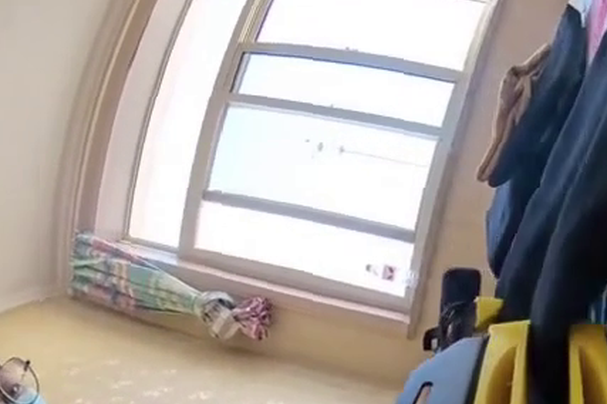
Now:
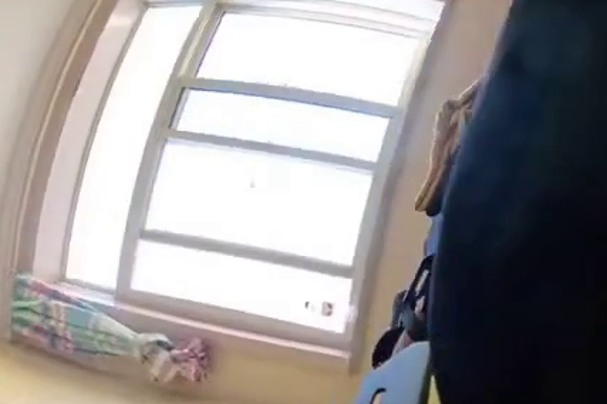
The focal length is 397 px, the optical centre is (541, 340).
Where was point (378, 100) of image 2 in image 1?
[443, 64]
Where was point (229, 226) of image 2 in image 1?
[292, 189]
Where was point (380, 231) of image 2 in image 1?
[442, 196]
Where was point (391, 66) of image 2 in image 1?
[456, 30]
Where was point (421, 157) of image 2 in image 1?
[485, 124]
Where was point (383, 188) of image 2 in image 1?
[446, 154]
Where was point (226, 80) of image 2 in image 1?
[288, 44]
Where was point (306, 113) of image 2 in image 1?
[369, 77]
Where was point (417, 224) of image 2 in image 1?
[479, 193]
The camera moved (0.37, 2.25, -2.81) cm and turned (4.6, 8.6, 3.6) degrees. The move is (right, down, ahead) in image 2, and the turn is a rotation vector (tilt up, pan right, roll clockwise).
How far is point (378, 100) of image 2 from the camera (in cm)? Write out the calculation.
In image 1: (443, 64)
Lens distortion: too large to triangulate
Depth by eye ≈ 186.0 cm
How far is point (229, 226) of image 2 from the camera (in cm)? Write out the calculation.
In image 1: (292, 189)
Lens distortion: too large to triangulate
Depth by eye ≈ 171.1 cm
